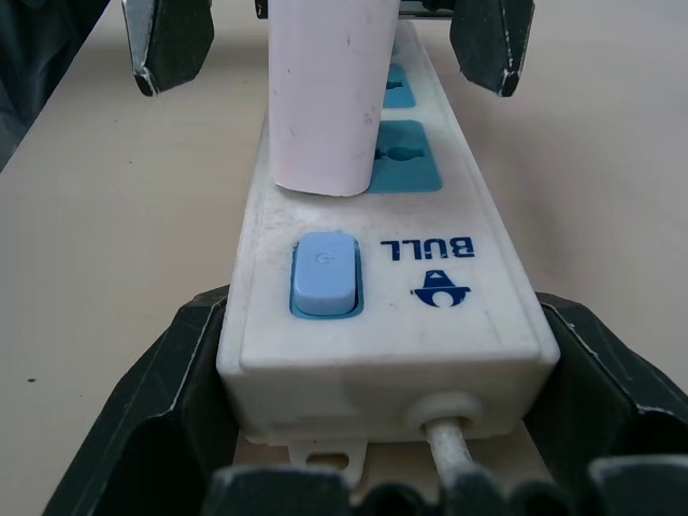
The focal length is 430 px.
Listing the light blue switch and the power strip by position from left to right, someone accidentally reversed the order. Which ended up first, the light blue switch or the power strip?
the power strip
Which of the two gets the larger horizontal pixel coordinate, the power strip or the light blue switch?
the power strip
